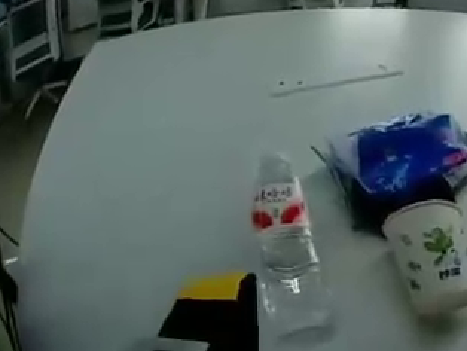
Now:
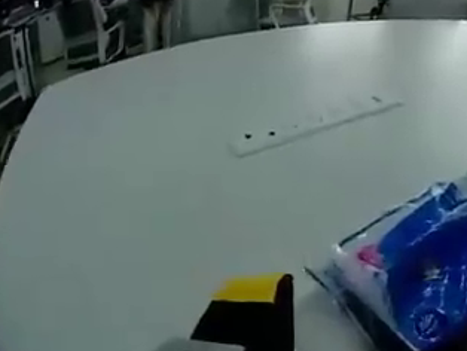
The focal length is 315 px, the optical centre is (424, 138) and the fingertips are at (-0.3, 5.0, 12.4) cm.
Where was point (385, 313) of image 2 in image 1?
[356, 173]
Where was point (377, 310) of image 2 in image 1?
[352, 172]
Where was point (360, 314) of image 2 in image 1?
[342, 177]
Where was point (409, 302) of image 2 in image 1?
[372, 168]
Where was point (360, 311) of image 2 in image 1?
[342, 173]
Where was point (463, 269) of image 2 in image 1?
[410, 157]
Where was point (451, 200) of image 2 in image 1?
[416, 120]
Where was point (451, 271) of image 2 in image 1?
[404, 157]
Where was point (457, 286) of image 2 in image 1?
[404, 165]
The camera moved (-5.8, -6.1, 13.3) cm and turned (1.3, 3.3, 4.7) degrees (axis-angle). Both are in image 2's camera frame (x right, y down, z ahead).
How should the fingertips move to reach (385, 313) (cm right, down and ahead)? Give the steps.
In image 1: (356, 173)
Lens distortion: too large to triangulate
Estimated depth ≈ 16.8 cm
Right of the camera ≈ -2.3 cm
Down from the camera ≈ 10.5 cm
Offset = (right, down, depth) − fingertips = (-2.3, 10.5, 16.8) − (-0.3, 5.0, 12.4) = (-2.0, 5.5, 4.4) cm
Between the fingers? no
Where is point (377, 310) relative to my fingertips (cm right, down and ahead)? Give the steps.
In image 1: (352, 172)
Lens distortion: too large to triangulate
Estimated depth ≈ 17.1 cm
Right of the camera ≈ -2.9 cm
Down from the camera ≈ 10.5 cm
Offset = (right, down, depth) − fingertips = (-2.9, 10.5, 17.1) − (-0.3, 5.0, 12.4) = (-2.6, 5.5, 4.7) cm
Between the fingers? no
